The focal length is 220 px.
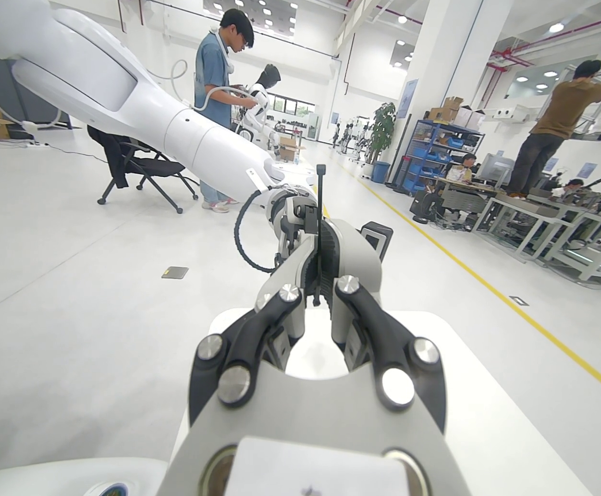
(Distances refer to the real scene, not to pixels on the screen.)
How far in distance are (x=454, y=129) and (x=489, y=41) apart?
1.518 meters

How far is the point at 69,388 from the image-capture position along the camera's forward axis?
92.6 centimetres

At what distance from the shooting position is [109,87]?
0.282m

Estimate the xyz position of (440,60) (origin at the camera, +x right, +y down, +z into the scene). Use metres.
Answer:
(2.535, -3.386, 3.432)

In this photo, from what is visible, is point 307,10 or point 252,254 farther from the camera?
point 307,10

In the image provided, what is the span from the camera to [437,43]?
3.311 meters

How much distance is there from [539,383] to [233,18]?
128.53 inches

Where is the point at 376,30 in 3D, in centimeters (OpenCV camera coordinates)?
(209.7, -599.7, 532.5)

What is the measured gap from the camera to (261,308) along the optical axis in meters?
0.083

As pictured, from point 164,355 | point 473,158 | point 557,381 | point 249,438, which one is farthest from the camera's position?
point 473,158

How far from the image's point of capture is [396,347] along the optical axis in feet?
0.213

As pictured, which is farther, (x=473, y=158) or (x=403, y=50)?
(x=403, y=50)

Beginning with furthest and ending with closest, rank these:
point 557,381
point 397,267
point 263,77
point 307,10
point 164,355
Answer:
1. point 307,10
2. point 263,77
3. point 397,267
4. point 557,381
5. point 164,355

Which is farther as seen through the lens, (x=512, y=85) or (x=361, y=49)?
(x=361, y=49)

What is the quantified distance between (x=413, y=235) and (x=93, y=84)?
315.8cm

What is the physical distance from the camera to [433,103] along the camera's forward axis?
3.767 meters

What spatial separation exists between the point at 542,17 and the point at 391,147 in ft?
11.275

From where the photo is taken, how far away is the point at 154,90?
0.308 m

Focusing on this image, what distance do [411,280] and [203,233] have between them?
1.947 meters

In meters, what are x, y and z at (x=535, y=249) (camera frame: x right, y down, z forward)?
(3.363, 0.013, 2.796)

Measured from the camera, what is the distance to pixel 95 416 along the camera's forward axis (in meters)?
0.866

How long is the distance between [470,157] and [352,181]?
7.374ft

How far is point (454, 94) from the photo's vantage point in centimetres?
364.7
